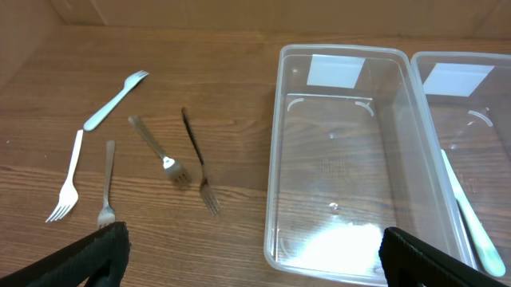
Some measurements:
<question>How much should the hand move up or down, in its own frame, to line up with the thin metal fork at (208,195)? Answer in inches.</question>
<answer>Down 6.3 in</answer>
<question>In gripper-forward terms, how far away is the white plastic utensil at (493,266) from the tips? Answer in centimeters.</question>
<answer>14.4 cm</answer>
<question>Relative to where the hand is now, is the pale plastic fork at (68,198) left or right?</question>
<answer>Left</answer>
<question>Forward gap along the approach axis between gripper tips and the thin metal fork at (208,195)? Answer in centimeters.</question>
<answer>23.2 cm</answer>
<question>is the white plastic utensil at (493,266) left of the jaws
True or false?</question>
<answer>False</answer>
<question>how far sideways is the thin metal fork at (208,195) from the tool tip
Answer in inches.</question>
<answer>Left 2.7 in</answer>
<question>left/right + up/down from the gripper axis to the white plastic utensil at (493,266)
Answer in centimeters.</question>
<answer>Right 28.7 cm, down 19.7 cm</answer>
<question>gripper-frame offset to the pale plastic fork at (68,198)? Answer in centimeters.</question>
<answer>Left 27.5 cm, down 16.4 cm, forward 23.1 cm</answer>
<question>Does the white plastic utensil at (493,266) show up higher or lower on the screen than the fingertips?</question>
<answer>Lower</answer>
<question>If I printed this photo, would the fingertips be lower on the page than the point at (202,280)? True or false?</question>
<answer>False</answer>
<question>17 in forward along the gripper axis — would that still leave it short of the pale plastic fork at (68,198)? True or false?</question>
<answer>False</answer>
